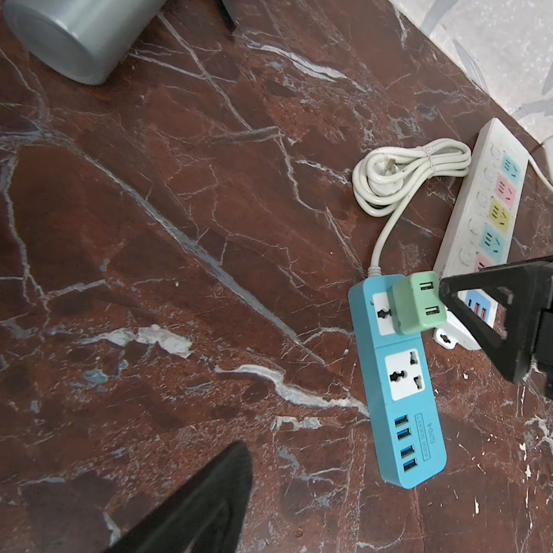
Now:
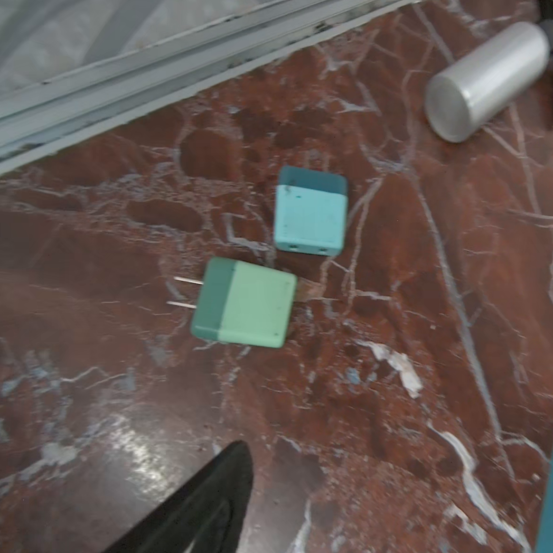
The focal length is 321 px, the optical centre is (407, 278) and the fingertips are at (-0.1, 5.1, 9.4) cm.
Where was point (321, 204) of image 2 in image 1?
out of view
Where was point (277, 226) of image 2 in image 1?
out of view
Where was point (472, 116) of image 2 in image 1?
[88, 47]
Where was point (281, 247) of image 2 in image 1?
out of view
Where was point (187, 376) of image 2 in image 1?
out of view
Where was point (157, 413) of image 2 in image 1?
out of view
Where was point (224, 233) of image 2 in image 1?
out of view
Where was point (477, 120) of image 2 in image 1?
[100, 50]
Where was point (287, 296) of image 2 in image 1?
out of view
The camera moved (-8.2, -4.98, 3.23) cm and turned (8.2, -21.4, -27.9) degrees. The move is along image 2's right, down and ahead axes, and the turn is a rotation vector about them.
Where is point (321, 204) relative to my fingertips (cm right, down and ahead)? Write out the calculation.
Match in image 1: out of view, so can't triangulate
Estimated depth ≈ 19.7 cm
Right of the camera ≈ -5.3 cm
Down from the camera ≈ -4.2 cm
From the fingertips = (right, down, depth) − fingertips = (-5.3, -4.2, 19.7) − (-0.1, 5.1, 9.4) = (-5.2, -9.3, 10.3) cm
Would closing now pinch that exact spot? no
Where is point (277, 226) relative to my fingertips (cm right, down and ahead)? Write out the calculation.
Match in image 1: out of view, so can't triangulate
Estimated depth ≈ 18.9 cm
Right of the camera ≈ -7.6 cm
Down from the camera ≈ -2.8 cm
From the fingertips = (right, down, depth) − fingertips = (-7.6, -2.8, 18.9) − (-0.1, 5.1, 9.4) = (-7.5, -7.9, 9.5) cm
Would closing now pinch that exact spot? no
